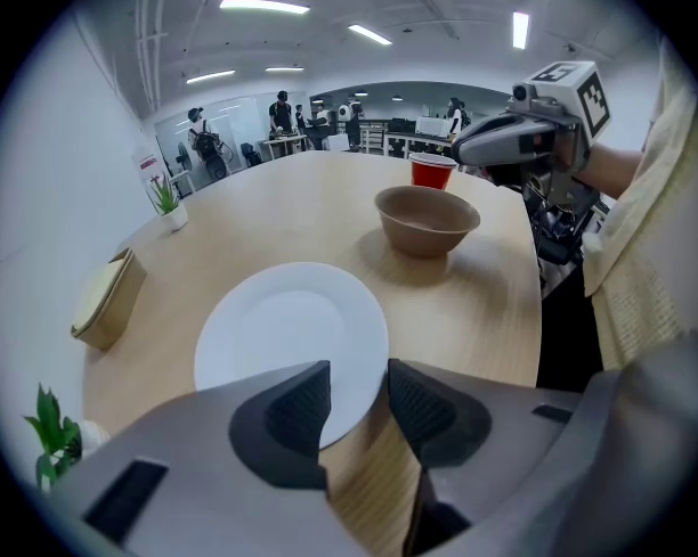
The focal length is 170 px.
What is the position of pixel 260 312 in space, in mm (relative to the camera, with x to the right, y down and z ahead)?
(-73, 28, 132)

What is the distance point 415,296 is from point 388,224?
7.5 centimetres

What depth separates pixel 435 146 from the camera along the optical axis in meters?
3.087

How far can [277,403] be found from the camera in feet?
0.172

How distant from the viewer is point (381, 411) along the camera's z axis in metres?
0.087

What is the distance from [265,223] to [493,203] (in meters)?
0.455

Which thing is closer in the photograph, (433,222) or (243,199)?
(433,222)

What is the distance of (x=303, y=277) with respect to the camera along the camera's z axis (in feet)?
0.469

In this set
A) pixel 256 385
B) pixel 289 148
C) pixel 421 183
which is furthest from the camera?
pixel 289 148

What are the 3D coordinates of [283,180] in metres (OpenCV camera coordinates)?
(-0.183, -0.270, 0.423)

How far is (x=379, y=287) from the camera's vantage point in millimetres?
156

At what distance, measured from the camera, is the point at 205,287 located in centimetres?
17.3

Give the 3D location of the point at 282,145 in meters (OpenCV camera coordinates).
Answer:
(-1.290, -2.537, 2.686)

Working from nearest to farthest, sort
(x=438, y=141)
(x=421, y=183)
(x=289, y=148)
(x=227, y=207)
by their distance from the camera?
(x=421, y=183) → (x=227, y=207) → (x=438, y=141) → (x=289, y=148)

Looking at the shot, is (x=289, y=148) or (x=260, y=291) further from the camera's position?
(x=289, y=148)

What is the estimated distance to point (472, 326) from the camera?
0.397 ft

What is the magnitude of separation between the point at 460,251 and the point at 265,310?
217mm

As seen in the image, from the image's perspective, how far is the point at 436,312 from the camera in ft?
0.438

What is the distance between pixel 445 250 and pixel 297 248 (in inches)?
6.64

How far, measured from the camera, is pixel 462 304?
136mm

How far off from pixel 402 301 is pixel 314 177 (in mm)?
421

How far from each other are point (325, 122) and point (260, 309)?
3.237 metres

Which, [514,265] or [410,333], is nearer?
[410,333]
